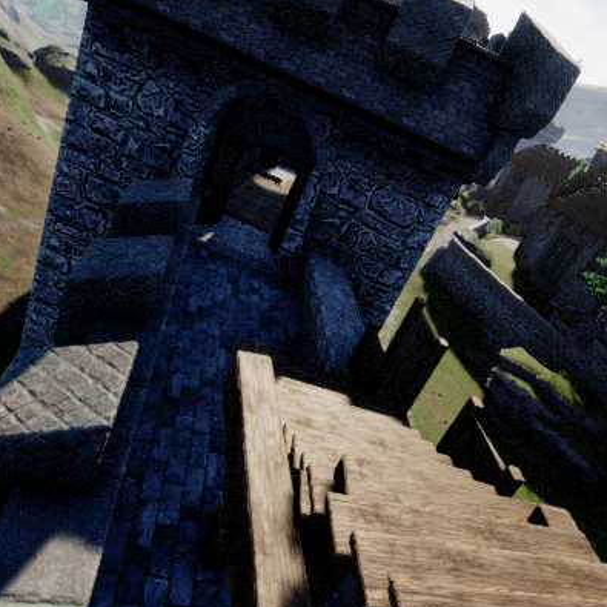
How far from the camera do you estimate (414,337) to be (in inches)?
282

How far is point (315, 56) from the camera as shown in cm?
1043

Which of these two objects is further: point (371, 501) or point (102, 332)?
point (102, 332)

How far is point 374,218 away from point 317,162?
80.6 inches

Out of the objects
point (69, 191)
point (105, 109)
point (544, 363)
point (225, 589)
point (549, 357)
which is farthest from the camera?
point (549, 357)

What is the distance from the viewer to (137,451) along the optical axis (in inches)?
292

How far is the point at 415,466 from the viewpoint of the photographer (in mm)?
4063

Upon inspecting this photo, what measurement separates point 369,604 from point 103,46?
12782 millimetres

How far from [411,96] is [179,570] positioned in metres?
9.65

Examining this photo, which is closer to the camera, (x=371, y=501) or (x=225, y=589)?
(x=371, y=501)

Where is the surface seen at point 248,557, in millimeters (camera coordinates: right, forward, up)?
(-271, 2702, -1290)

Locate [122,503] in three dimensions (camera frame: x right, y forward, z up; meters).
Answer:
(-2.26, 6.70, -2.48)

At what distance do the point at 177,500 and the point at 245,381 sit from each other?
4082 mm

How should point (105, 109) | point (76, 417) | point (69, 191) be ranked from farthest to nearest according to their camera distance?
point (69, 191) → point (105, 109) → point (76, 417)

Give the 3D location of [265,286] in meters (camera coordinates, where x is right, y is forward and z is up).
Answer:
(-0.93, 12.53, 0.48)

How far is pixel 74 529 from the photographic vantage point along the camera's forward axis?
5156 mm

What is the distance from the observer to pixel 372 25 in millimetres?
9949

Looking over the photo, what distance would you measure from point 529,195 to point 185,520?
5979 cm

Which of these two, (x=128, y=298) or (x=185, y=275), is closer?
(x=128, y=298)

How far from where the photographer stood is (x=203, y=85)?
38.0 ft

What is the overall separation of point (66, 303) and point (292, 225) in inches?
248

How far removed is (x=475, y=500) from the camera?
3.34 metres

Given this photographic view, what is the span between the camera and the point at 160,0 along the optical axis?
10.4 meters
